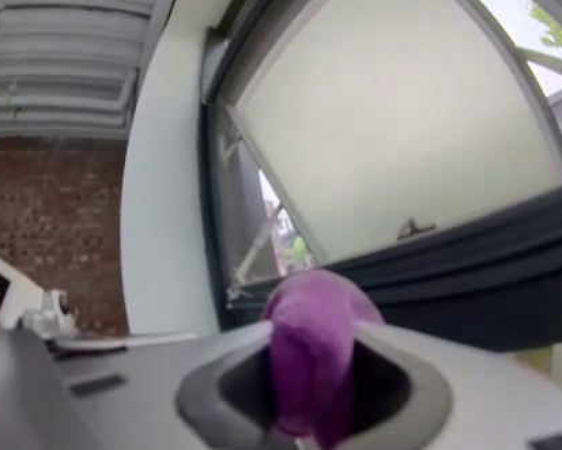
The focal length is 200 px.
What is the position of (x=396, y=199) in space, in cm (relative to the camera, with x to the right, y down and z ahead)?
(30.3, -6.9, 48.4)

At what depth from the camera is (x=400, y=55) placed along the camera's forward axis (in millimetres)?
338

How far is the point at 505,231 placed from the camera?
0.313 feet

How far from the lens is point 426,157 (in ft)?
1.282

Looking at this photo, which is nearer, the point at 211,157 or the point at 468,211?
the point at 468,211

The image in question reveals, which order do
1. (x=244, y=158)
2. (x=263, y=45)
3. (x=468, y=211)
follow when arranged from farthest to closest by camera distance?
(x=244, y=158) → (x=263, y=45) → (x=468, y=211)

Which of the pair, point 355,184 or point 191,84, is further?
point 191,84

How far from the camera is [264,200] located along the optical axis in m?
0.779

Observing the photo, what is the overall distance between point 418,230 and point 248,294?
1.467 feet

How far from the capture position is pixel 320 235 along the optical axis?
29.23 inches

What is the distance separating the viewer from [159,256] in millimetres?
559

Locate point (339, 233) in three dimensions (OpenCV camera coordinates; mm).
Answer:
(197, 28, 672)

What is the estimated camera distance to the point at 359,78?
1.417 feet

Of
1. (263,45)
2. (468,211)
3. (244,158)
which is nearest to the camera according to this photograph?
(468,211)

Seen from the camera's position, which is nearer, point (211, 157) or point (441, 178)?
point (441, 178)

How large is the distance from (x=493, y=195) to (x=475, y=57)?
0.300 m

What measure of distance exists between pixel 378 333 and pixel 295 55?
2.393 feet

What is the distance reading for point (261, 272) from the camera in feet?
2.171

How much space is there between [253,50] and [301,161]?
15.69 inches

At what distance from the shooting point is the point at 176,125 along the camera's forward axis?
0.711m

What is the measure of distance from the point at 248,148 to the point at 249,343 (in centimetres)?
79.3

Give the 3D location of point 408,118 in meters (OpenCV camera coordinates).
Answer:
(0.292, -0.252, 0.389)

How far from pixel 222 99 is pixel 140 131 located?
0.318 meters
